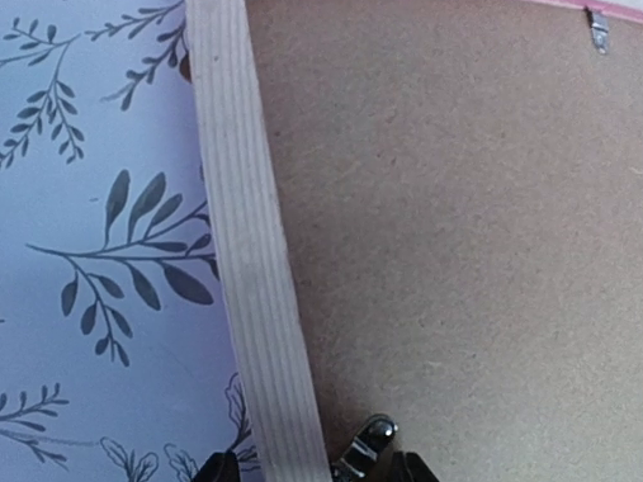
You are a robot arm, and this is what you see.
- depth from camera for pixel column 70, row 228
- That's 9.6 cm.
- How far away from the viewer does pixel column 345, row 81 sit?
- Depth: 10.5 cm.
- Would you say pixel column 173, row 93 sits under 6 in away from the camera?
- Yes
